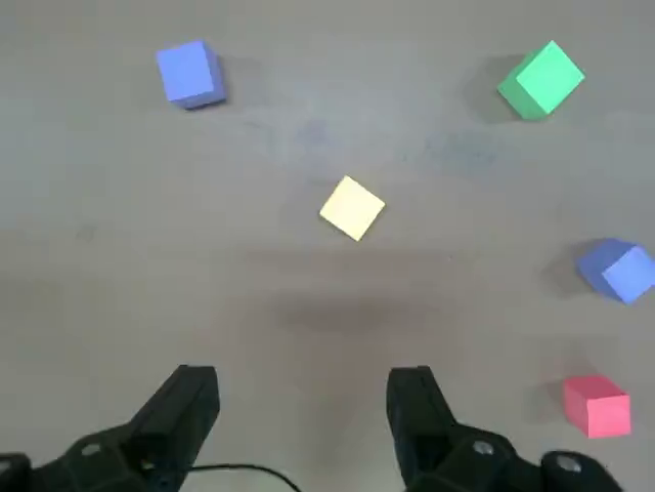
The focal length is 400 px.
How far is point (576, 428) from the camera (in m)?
0.628
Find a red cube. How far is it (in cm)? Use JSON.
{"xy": [596, 405], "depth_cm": 55.6}
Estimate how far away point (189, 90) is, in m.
0.478
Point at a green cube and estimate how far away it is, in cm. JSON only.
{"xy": [541, 78], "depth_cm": 48.2}
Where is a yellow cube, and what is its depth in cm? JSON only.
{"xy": [353, 208], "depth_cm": 50.2}
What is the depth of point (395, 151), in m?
0.550
